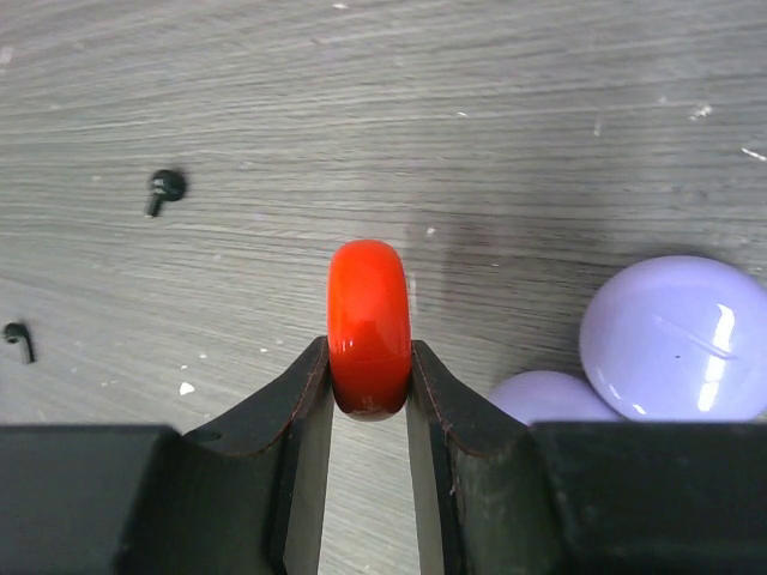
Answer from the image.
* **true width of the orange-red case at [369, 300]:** 2.0 centimeters.
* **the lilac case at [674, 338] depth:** 12.0 centimeters.
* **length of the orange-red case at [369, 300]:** 4.6 centimeters.
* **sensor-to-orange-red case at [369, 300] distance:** 11.2 centimeters.
